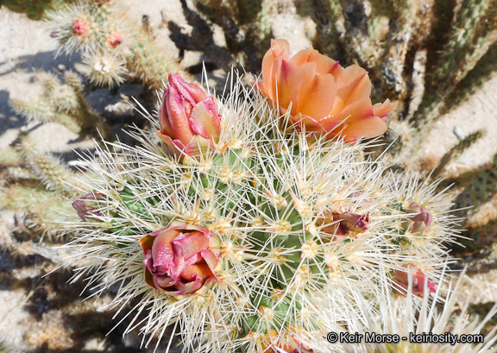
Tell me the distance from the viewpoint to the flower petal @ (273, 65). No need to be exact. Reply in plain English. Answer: 140 millimeters from the camera.
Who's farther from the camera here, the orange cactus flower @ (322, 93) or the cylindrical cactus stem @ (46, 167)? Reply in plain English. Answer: The cylindrical cactus stem is the farther one.
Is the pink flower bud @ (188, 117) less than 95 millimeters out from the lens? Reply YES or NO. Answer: NO
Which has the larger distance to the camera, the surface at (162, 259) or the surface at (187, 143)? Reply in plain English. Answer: I think the surface at (187, 143).
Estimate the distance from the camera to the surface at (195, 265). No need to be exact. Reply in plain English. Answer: Its depth is about 124 millimeters.
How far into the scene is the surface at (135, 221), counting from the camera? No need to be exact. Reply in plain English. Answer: Maybe 139 millimeters.
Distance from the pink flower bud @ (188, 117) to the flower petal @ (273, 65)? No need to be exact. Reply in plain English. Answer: About 31 millimeters.
